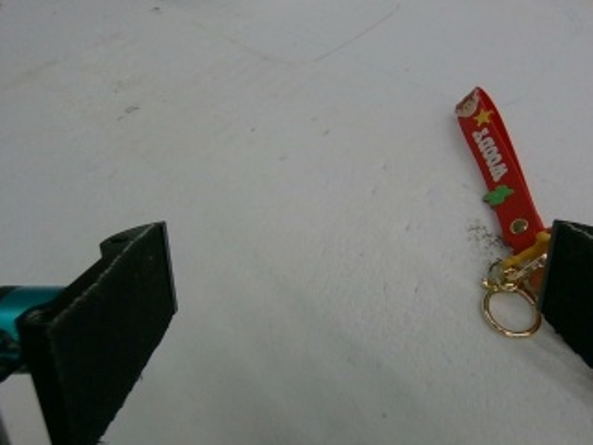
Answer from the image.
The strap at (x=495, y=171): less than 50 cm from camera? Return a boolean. True
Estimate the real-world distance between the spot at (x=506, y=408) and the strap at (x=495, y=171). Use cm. 11.2 cm
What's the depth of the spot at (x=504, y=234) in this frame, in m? 0.182 m
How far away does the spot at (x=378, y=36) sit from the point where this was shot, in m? 0.306 m
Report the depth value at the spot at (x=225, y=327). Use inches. 6.4 in
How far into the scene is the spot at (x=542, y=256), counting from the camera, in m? 0.159 m
